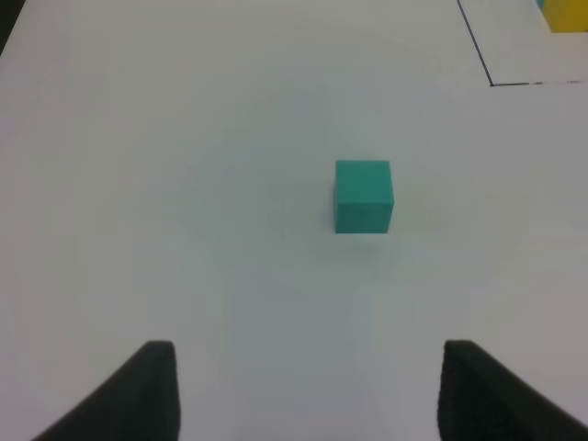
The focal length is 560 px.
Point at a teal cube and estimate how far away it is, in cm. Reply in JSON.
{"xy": [363, 194], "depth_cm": 39.6}
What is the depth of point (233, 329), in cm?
36.7
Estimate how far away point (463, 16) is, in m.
0.585
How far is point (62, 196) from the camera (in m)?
0.432
